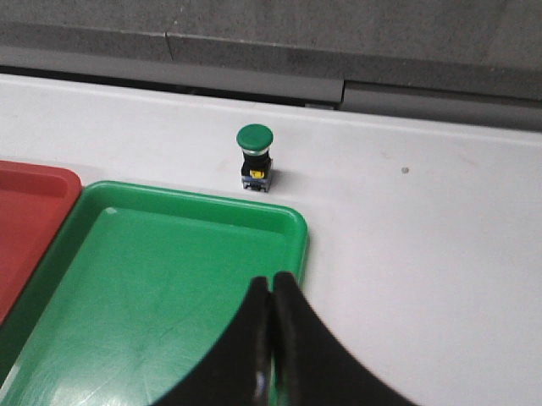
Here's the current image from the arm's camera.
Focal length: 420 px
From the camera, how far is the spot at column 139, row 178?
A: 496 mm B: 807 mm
A
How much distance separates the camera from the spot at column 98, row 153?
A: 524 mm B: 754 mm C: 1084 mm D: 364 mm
A
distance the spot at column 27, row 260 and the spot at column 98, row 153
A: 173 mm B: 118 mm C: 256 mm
A
